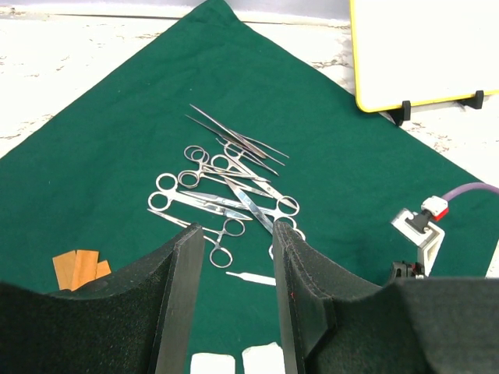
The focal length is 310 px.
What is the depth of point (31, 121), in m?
0.416
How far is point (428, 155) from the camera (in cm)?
48.1
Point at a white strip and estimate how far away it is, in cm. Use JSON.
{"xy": [203, 362], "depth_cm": 33.4}
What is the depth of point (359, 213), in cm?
42.8
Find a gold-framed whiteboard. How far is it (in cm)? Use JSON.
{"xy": [423, 52], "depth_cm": 47.0}
